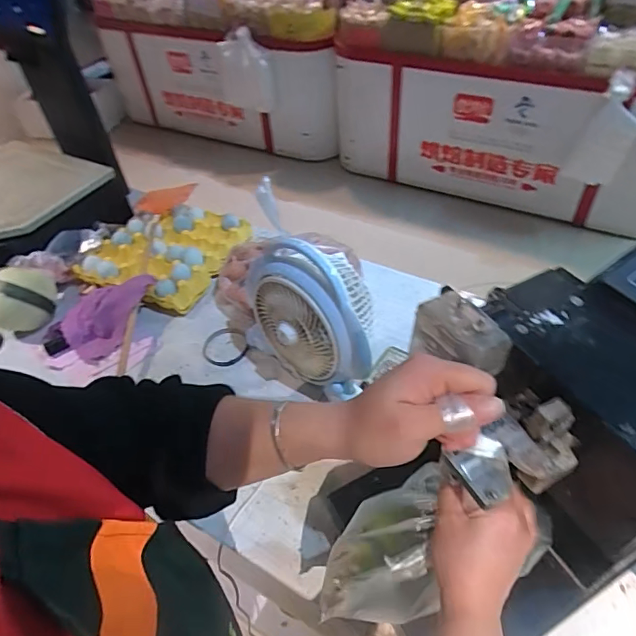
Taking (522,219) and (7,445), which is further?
(522,219)

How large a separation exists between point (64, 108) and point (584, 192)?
192.3 cm

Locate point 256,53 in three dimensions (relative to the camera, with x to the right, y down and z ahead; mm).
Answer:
(-314, -1347, 2432)

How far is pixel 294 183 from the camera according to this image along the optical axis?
2.685 metres

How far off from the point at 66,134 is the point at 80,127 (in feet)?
0.130

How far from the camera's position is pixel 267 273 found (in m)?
0.734

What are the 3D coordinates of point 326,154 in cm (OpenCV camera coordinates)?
(4.8, -92.7, 270.8)

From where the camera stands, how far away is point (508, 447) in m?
0.340

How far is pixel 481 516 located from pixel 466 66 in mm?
1982

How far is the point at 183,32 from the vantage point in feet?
7.843

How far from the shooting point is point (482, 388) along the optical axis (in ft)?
0.965

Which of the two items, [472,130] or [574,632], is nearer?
[574,632]

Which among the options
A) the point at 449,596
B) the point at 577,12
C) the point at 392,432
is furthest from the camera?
the point at 577,12

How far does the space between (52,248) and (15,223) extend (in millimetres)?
77

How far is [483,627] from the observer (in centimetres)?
33.3

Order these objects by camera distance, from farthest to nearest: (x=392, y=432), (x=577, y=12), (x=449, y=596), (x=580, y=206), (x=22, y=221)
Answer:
(x=580, y=206), (x=577, y=12), (x=22, y=221), (x=449, y=596), (x=392, y=432)

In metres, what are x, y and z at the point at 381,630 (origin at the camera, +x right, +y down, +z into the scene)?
(0.074, 0.367, 0.561)

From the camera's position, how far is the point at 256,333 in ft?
2.800

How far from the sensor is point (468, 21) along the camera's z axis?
184.0 centimetres

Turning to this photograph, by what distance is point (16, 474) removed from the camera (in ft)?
0.768

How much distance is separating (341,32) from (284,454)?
7.348ft

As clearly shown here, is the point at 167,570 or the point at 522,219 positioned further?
the point at 522,219

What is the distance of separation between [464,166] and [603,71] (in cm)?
68.7
